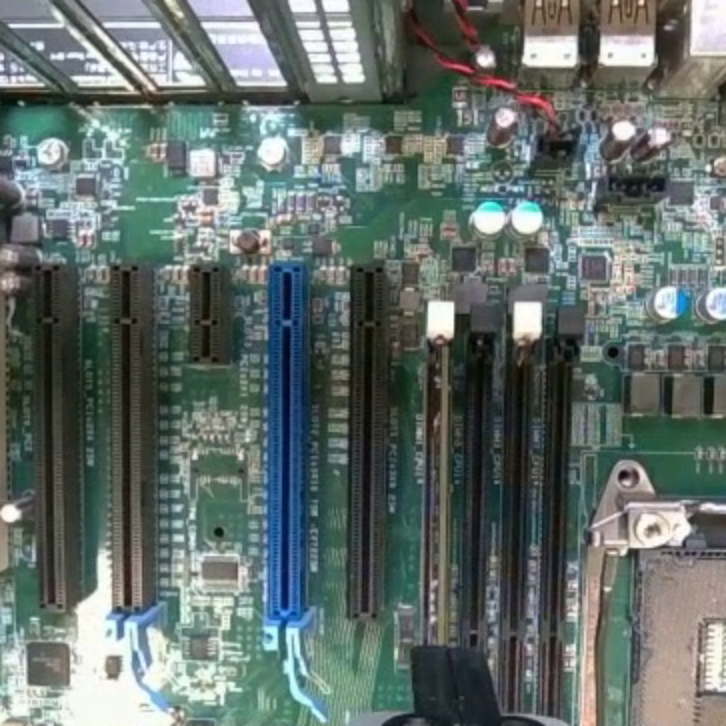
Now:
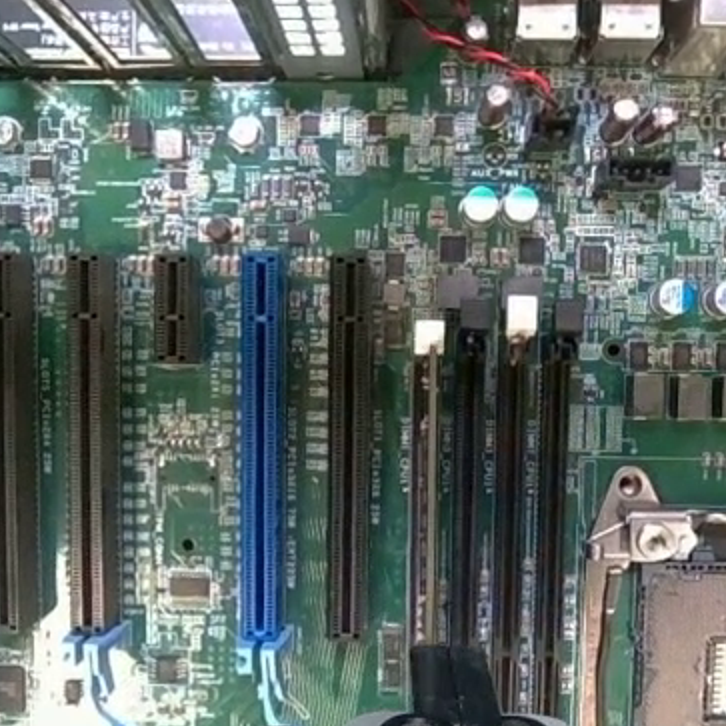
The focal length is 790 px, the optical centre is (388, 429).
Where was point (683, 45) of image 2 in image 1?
[675, 71]
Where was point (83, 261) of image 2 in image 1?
[124, 271]
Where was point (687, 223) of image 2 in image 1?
[680, 234]
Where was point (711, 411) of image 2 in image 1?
[703, 408]
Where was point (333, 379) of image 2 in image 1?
[353, 378]
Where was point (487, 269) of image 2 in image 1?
[495, 277]
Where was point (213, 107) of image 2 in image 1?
[242, 128]
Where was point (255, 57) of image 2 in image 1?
[281, 83]
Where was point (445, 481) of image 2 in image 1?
[456, 473]
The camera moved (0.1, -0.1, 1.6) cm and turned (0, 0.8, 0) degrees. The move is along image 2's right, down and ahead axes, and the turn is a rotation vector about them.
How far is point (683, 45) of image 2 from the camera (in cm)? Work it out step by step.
Match in image 1: (675, 71)
Lens distortion: small
Corrected for the turn = (675, 71) rotated by (0, -0.8, 0) degrees = (663, 73)
Shift in y = 73 − 45 = 28 px
Pixels from centre = 73 − 429 = -356 px
Depth = (focal length × move down − pixels from centre × move ahead) / shift = (790 × (-0.1) − (-356) × 1.6) / 28 = (-79 − (-569.6)) / 28 = 490.6 / 28 = 17.5 cm
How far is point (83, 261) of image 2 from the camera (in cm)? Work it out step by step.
Match in image 1: (124, 271)
Lens distortion: small
Corrected for the turn = (124, 271) rotated by (0, -0.8, 0) degrees = (112, 270)
Shift in x = 112 − 83 = 29 px
Pixels from centre = 112 − 388 = -276 px
Depth = (focal length × move right − pixels from centre × move ahead) / shift = (790 × 0.1 − (-276) × 1.6) / 29 = (79 − (-441.6)) / 29 = 520.6 / 29 = 18.0 cm
